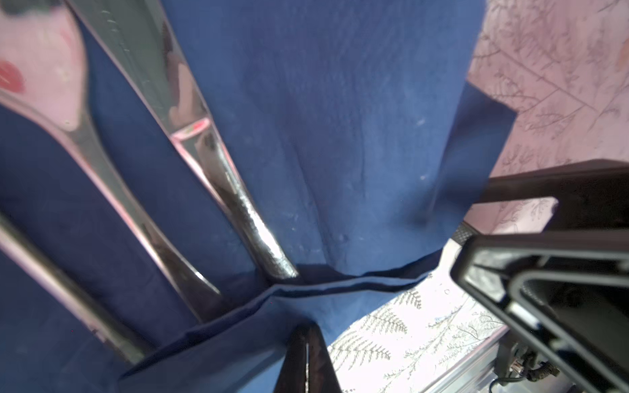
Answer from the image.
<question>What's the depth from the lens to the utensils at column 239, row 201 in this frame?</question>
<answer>0.070 m</answer>
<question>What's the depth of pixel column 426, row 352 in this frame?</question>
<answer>0.161 m</answer>
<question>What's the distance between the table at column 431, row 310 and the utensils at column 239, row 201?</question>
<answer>0.143 m</answer>
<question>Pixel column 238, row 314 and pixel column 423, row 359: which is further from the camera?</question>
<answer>pixel column 423, row 359</answer>
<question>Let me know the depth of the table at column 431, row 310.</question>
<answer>0.146 m</answer>
